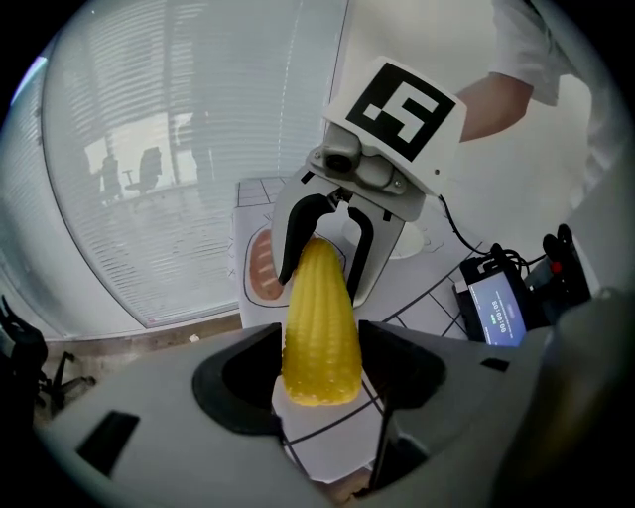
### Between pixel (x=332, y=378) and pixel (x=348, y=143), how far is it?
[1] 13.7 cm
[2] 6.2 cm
[1]

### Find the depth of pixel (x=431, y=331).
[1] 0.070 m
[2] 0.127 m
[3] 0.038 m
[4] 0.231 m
[2]

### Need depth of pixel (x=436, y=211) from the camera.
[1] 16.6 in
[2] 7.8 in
[1]

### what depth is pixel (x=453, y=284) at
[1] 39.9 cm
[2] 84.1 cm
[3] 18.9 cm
[3]

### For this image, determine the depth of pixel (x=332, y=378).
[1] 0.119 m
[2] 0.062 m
[2]

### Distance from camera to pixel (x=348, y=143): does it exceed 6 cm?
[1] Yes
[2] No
[1]

